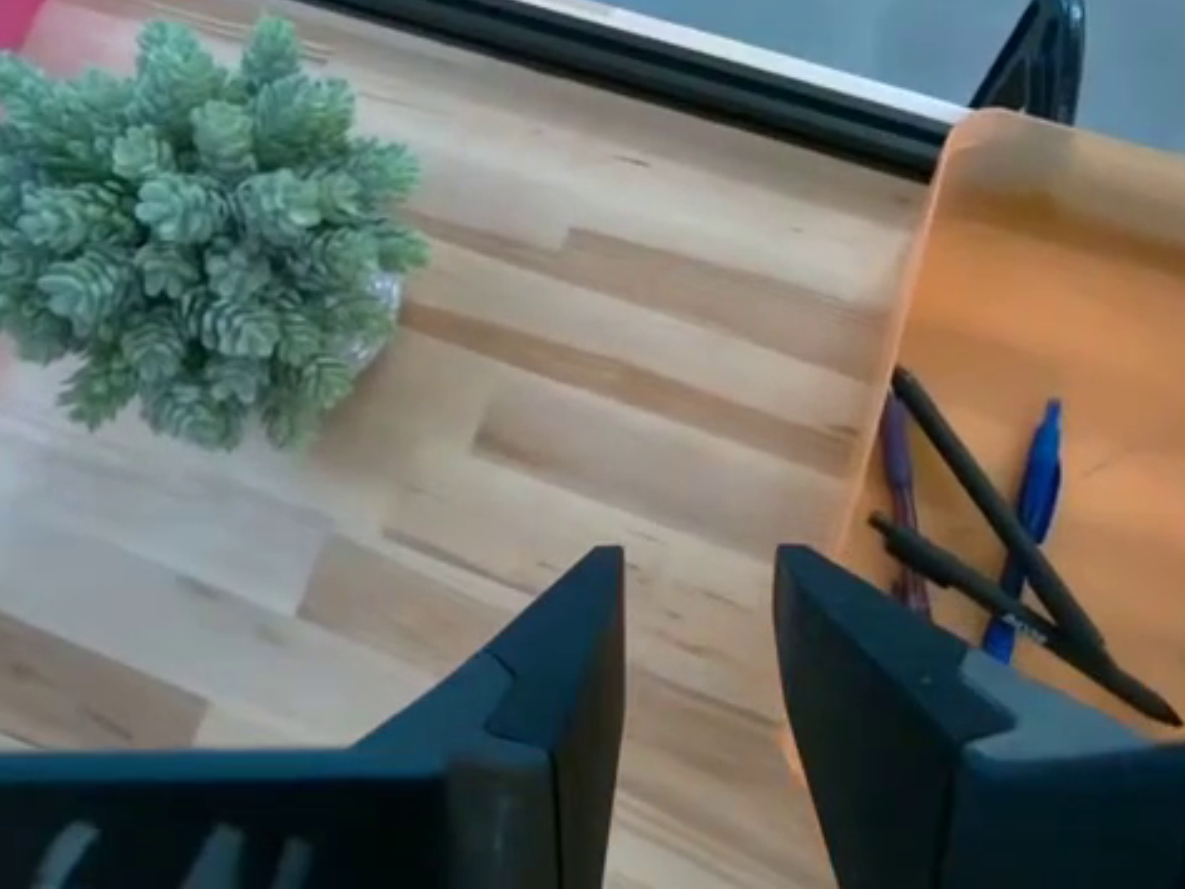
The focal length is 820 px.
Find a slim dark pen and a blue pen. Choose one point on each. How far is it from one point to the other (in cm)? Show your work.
Slim dark pen: pixel (1053, 592), depth ~ 30.9 cm
Blue pen: pixel (1043, 472), depth ~ 33.1 cm
Gap across the image ~ 4.6 cm
Depth gap = 33.1 - 30.9 = 2.2 cm
Distance = sqrt(gap across the image**2 + depth gap**2) = sqrt(4.6**2 + 2.2**2) = 5.1 cm
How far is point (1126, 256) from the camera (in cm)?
35.2
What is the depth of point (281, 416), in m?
0.29
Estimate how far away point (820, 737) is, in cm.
8.7
